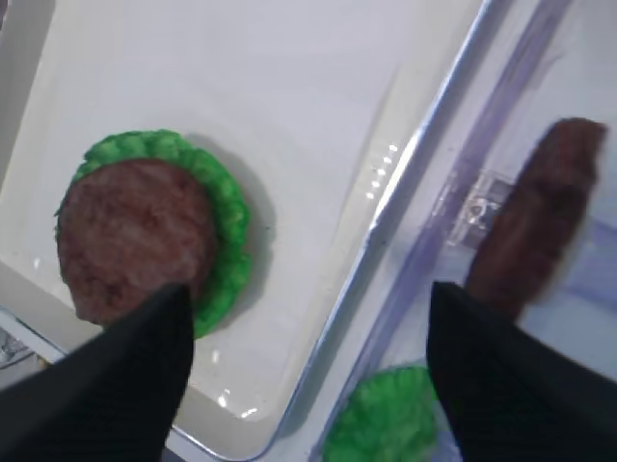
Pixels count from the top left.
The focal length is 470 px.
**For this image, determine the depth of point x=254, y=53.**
Depth: 9.8 in.

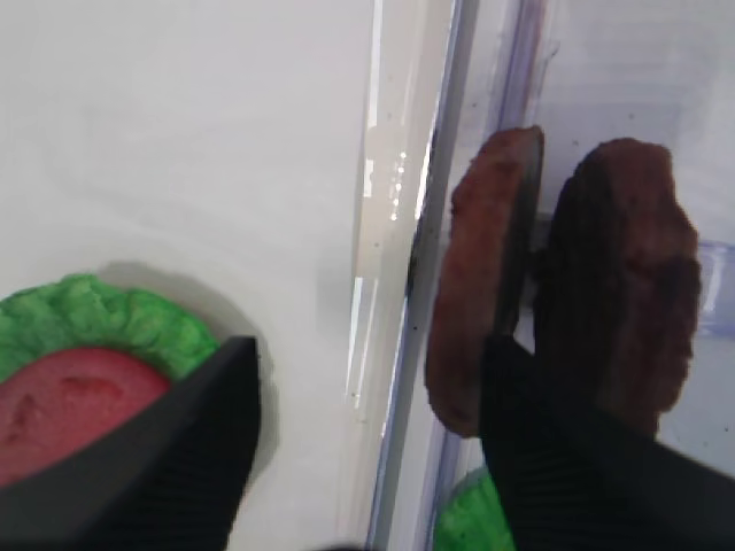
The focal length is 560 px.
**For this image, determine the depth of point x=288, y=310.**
Depth: 8.7 in.

